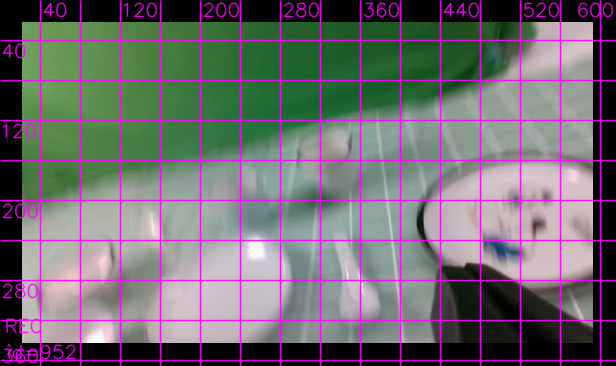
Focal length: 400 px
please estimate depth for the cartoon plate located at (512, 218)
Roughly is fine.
41cm
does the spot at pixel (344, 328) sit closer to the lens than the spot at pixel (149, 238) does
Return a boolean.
true
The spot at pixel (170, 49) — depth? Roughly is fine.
67cm
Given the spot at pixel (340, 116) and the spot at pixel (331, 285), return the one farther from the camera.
the spot at pixel (340, 116)
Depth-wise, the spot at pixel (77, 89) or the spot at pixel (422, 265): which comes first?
the spot at pixel (422, 265)
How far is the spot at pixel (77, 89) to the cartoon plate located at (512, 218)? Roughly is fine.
73cm
